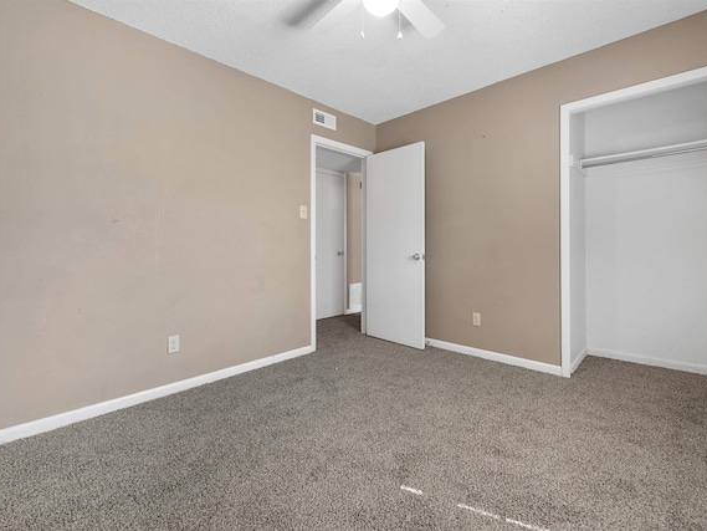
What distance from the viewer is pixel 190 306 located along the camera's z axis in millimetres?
2414

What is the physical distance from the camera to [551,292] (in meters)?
2.58

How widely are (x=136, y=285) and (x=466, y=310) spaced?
2.60 meters

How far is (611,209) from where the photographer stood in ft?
9.27

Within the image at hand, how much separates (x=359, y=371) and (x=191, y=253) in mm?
1529

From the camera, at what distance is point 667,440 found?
64.2 inches

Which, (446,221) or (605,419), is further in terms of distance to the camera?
(446,221)

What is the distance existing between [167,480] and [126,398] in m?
0.94

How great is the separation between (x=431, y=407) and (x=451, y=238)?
5.41 ft

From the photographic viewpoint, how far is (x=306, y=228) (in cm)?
310

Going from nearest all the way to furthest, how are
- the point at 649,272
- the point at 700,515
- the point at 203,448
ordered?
the point at 700,515
the point at 203,448
the point at 649,272

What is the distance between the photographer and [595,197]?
9.53 ft

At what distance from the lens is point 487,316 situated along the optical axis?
2.94 m

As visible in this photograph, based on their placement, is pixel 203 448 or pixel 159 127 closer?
pixel 203 448

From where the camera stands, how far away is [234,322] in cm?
264

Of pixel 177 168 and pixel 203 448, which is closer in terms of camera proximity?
pixel 203 448

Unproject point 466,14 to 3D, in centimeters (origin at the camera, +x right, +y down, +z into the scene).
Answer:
(66, -147, 195)

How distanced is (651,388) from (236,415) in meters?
2.73

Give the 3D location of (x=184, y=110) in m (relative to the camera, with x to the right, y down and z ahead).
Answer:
(-1.16, -1.07, 2.37)

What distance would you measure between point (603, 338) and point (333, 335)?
2606 mm

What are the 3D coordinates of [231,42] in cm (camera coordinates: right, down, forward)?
(-81, -148, 228)

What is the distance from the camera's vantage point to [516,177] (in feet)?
8.98

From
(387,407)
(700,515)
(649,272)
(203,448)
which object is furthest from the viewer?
(649,272)
